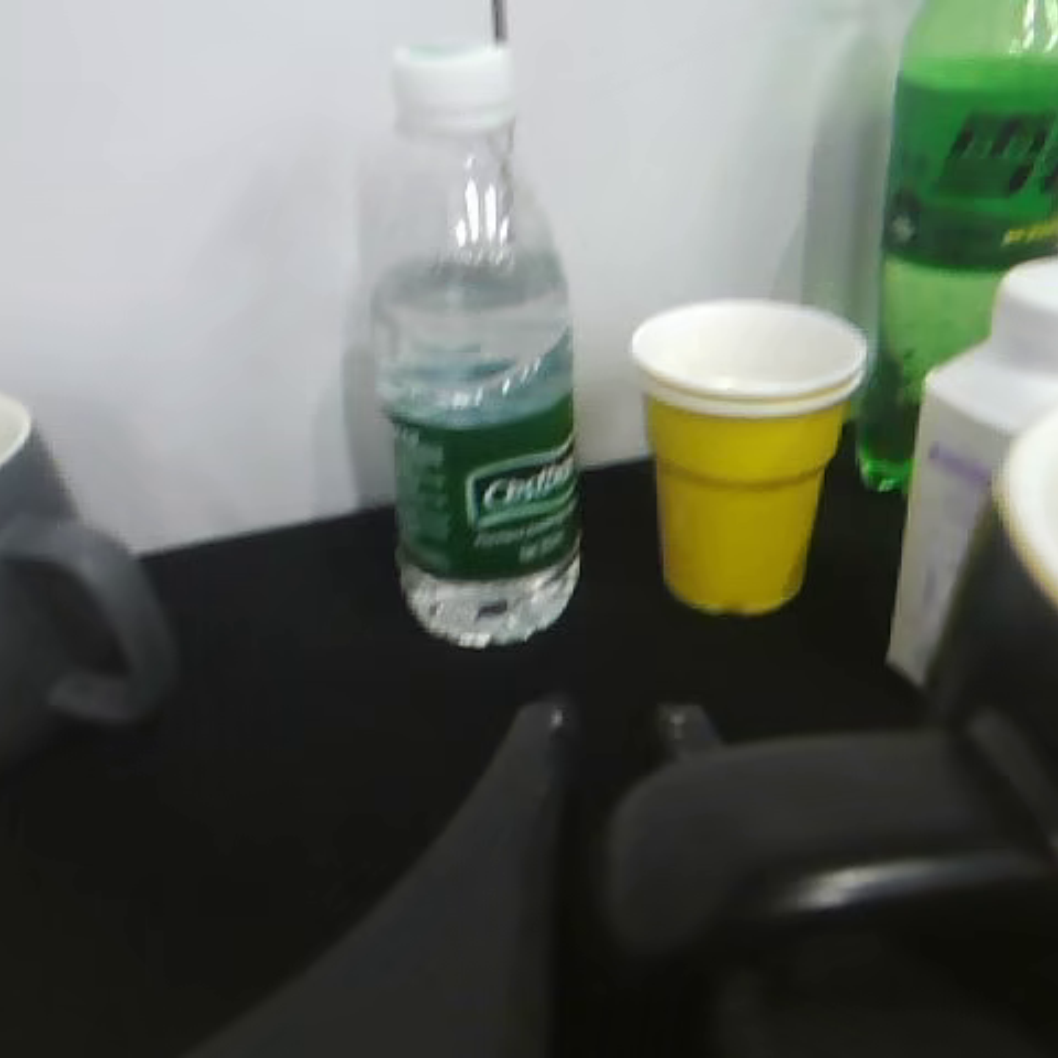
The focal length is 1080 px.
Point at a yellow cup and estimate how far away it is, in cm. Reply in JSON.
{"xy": [779, 402], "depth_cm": 30.8}
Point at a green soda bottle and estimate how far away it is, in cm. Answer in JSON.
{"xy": [995, 71], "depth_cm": 33.8}
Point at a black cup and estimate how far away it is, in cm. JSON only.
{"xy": [20, 618], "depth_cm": 27.8}
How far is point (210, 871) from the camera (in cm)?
26.1
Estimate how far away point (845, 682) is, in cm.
31.9
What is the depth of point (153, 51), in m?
0.32
